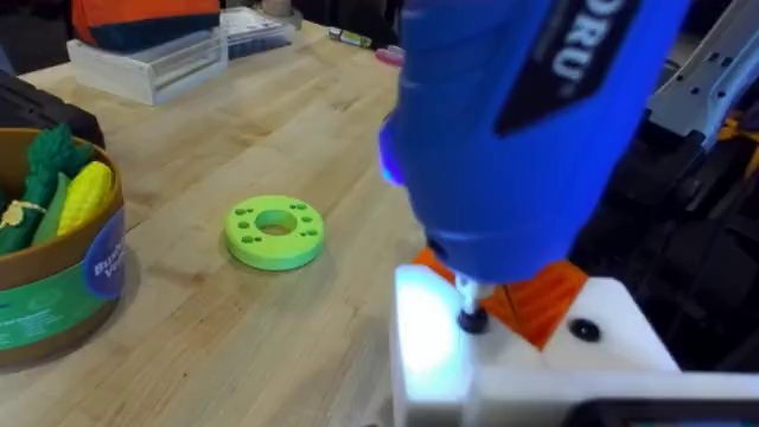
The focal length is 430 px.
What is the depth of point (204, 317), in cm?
32.2
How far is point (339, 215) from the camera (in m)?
0.45
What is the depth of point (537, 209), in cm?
10.3
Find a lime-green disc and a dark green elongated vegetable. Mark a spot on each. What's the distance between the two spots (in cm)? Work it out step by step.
Lime-green disc: at (275, 225), depth ≈ 41.3 cm
Dark green elongated vegetable: at (56, 155), depth ≈ 26.2 cm
Gap across the image ≈ 10.8 cm
Depth gap = 41.3 - 26.2 = 15.1 cm
Straight-line distance = √(gap across the image² + depth gap²) = √(10.8² + 15.1²) = 18.6 cm
